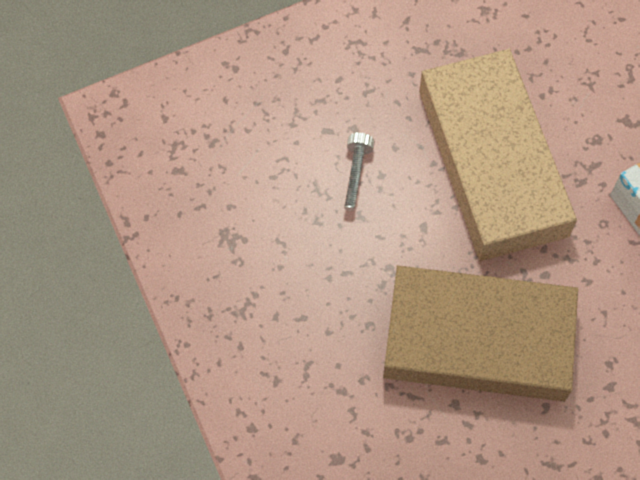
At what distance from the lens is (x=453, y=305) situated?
59.2cm

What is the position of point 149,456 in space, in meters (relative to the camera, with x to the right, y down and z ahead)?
(-0.192, 0.243, 1.367)

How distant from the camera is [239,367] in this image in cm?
60.4

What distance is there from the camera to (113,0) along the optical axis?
1.597 metres

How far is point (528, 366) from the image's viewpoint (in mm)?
580

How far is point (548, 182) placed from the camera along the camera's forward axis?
0.614 metres

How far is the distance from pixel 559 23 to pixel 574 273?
14.9 cm

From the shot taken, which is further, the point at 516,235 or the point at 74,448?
the point at 74,448

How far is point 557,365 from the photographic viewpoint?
1.902 ft

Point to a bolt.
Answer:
(358,149)

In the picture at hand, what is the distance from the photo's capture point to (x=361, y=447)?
58.8cm

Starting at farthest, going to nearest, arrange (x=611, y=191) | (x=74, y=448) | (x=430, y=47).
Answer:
(x=74, y=448)
(x=430, y=47)
(x=611, y=191)

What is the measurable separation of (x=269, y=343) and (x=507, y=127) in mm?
165

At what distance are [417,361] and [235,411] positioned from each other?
0.093m

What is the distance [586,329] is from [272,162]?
0.606 ft

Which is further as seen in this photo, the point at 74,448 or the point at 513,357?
the point at 74,448

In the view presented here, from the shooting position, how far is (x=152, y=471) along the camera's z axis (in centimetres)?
136.0

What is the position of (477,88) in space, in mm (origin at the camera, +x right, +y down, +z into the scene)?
(82, -79, 635)
